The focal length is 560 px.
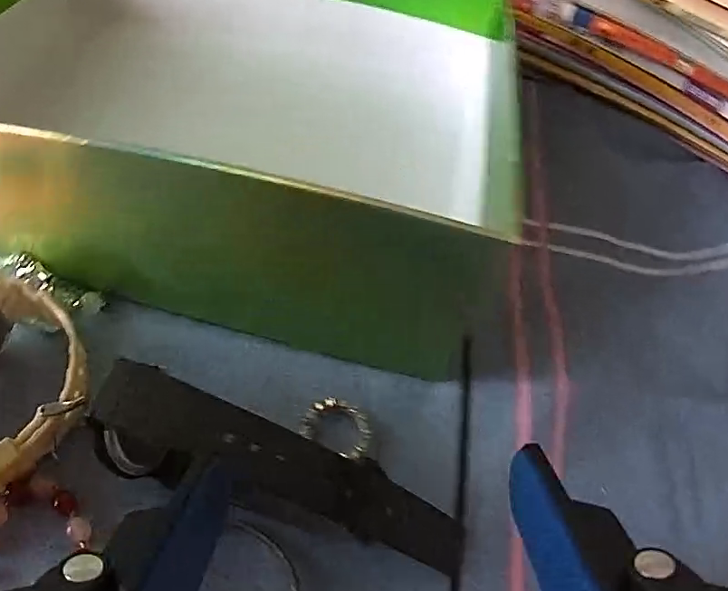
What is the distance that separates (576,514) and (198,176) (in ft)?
0.38

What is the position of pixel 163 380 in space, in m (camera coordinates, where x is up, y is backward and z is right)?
(-0.022, -0.138, -0.052)

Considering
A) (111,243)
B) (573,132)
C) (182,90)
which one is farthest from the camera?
(573,132)

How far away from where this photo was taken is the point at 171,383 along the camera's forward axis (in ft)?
0.45

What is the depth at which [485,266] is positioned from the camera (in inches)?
5.65

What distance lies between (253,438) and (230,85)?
0.21 metres

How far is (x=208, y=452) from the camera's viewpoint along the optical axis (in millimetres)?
132

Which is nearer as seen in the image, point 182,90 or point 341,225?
point 341,225

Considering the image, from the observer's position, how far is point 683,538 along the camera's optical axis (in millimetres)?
167

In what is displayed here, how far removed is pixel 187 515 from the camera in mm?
87

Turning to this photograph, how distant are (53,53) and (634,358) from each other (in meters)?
0.35

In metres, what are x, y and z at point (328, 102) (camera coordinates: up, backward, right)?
(0.102, -0.282, -0.019)

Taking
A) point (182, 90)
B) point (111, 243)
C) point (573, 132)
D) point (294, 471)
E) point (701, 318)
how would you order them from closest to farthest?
1. point (294, 471)
2. point (111, 243)
3. point (701, 318)
4. point (182, 90)
5. point (573, 132)

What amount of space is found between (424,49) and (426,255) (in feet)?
0.66

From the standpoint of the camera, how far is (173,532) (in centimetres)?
8.1

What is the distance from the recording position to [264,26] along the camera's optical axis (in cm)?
29.9

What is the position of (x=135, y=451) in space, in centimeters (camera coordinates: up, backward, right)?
(-4.4, -14.4, -6.5)

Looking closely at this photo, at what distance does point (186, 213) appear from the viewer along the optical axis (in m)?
0.15

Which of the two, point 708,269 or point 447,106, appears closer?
point 708,269

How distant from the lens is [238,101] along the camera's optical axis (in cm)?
27.1

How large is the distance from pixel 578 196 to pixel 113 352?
0.23 m

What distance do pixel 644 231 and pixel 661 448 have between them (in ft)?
0.39

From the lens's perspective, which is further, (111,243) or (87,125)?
(87,125)
